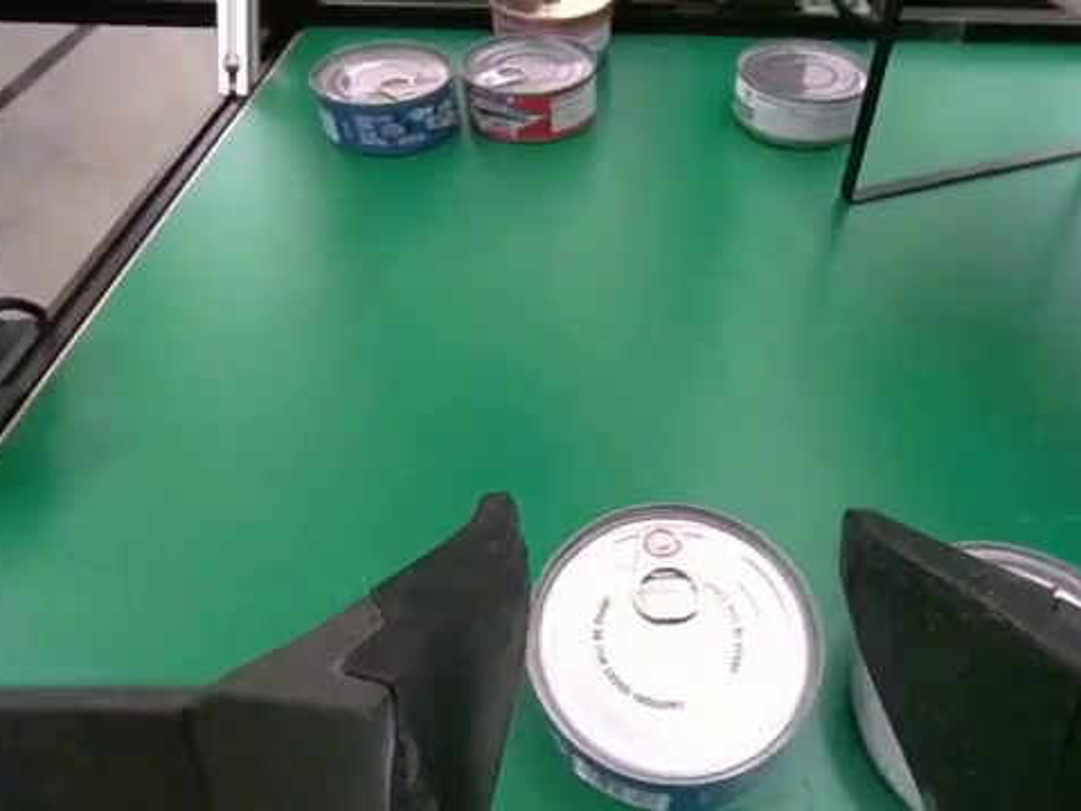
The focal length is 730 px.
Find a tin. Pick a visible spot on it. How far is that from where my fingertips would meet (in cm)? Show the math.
Where the fingertips would meet: at (693, 536), depth: about 10.9 cm
Tin: at (676, 652), depth: about 21.2 cm
Forward = object depth - fingertip depth = 21.2 - 10.9 = 10.3 cm
Right of the fingertips: about 0.5 cm
Down from the fingertips: about 5.1 cm
Straight-line distance = sqrt(forward^2 + right^2 + down^2) = sqrt(10.3^2 + 0.5^2 + 5.1^2) = 11.5 cm
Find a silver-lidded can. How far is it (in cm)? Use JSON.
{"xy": [798, 75], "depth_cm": 46.7}
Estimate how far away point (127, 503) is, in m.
0.278
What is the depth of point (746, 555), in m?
0.232
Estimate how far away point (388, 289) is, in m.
0.366
